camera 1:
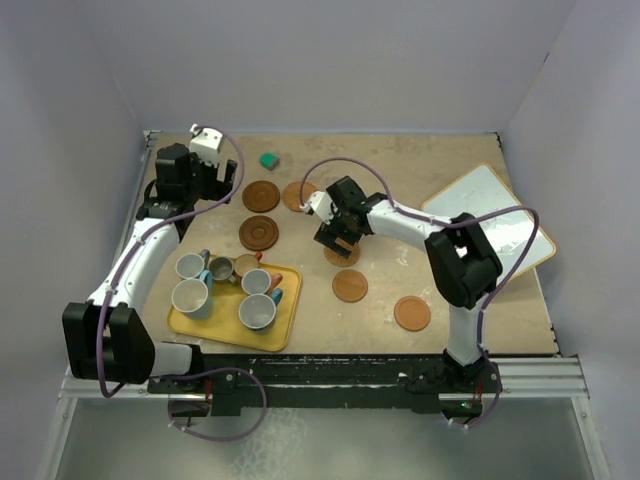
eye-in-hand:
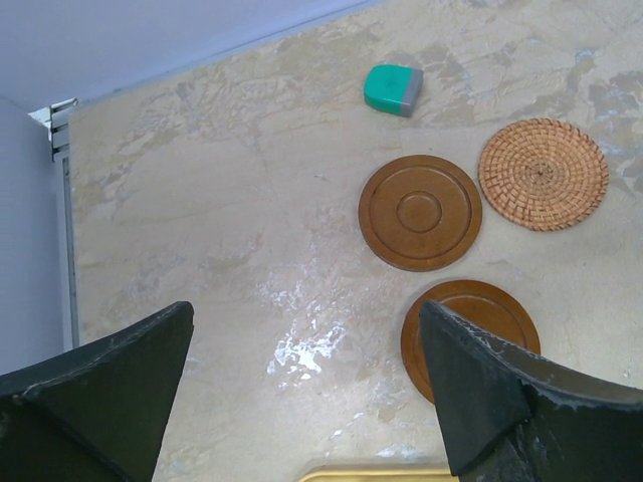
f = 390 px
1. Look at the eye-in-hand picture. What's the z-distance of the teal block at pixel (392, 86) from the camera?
About 0.378 metres from the camera.
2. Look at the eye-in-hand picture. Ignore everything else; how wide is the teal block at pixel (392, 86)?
Something like 0.055 metres.
